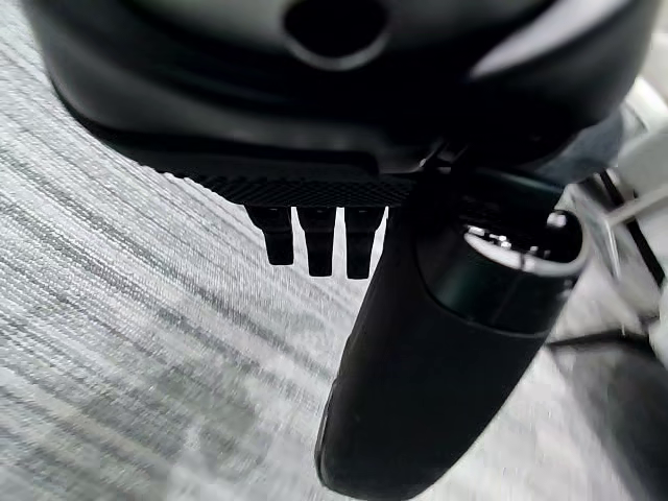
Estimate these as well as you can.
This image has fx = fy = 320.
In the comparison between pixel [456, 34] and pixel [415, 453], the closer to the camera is pixel [456, 34].
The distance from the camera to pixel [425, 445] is 6.9 cm.
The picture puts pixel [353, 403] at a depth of 7.0 cm.
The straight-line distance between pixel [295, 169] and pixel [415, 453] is 6.7 cm.
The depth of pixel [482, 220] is 5.5 cm.
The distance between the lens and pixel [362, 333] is 6.9 cm.
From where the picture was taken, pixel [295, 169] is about 6.3 cm away.
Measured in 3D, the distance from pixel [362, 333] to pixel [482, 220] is 3.4 cm.
